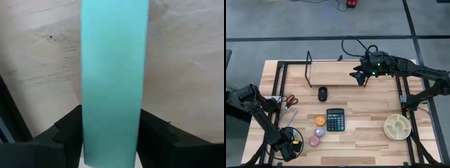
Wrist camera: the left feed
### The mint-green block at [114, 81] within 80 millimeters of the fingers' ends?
yes

